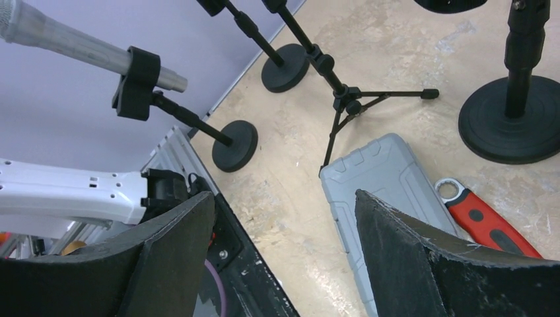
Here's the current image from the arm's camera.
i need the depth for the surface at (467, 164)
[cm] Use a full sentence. The camera is separated from the surface at (467, 164) by 34.1 centimeters.
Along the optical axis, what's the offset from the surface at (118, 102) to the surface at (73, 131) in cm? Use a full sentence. The camera's distance to the surface at (73, 131) is greater than its distance to the surface at (118, 102) by 19.5 centimeters.
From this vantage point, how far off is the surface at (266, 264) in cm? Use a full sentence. Looking through the camera, the surface at (266, 264) is about 44.3 centimeters away.
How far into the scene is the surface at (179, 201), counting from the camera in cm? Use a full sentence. The range from the camera to the surface at (179, 201) is 42.8 centimeters.
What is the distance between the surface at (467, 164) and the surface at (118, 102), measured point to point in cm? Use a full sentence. Measured point to point, the surface at (467, 164) and the surface at (118, 102) are 46.9 centimeters apart.
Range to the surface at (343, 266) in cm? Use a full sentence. The z-distance from the camera to the surface at (343, 266) is 37.6 centimeters.
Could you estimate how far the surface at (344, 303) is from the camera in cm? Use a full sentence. The distance between the lens and the surface at (344, 303) is 35.9 centimeters.
